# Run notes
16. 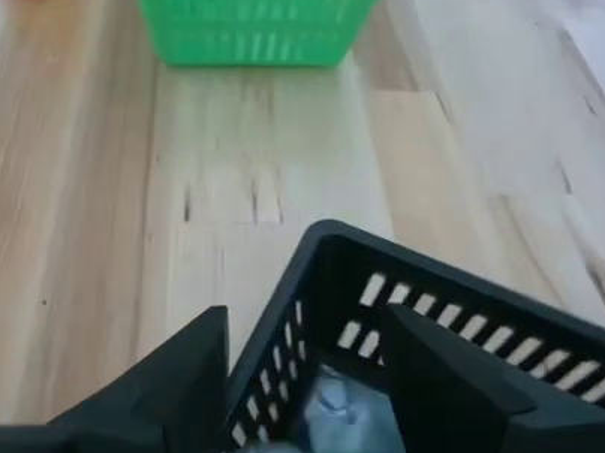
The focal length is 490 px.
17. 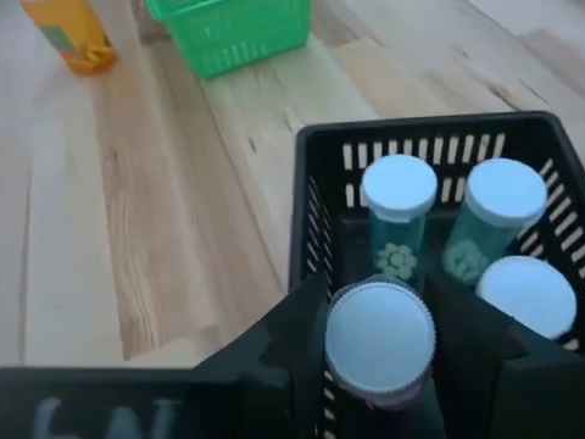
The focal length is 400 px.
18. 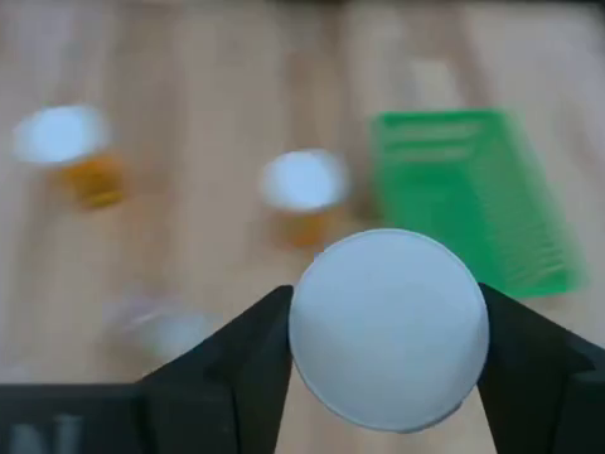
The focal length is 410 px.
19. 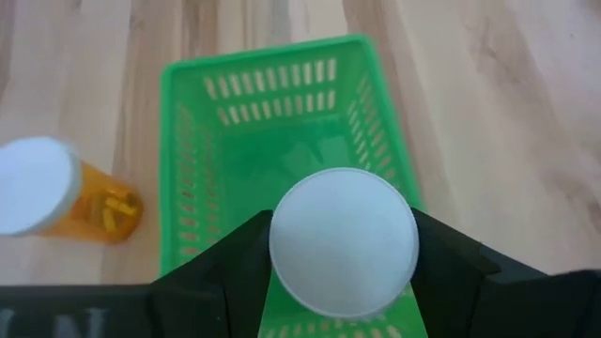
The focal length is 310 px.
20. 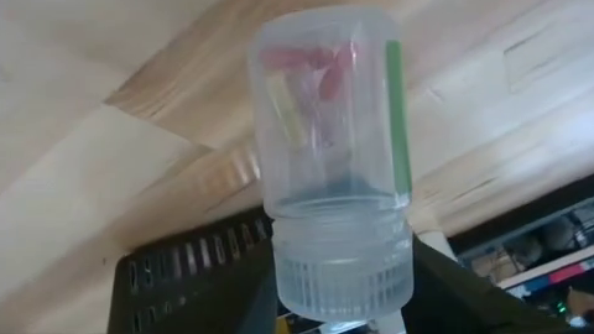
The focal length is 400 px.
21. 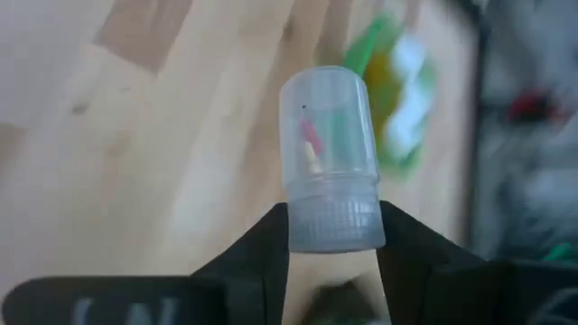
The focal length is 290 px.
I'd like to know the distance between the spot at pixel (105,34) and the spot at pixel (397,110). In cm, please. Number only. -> 25.3
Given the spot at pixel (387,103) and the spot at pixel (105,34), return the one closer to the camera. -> spot at pixel (105,34)
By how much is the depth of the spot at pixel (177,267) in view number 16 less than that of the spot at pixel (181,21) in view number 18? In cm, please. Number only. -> 22.6
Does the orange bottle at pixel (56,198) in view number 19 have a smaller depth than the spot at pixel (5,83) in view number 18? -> yes
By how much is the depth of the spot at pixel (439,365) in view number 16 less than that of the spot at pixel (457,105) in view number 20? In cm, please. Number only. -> 9.7
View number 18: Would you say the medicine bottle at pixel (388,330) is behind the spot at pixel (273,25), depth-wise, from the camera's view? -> no
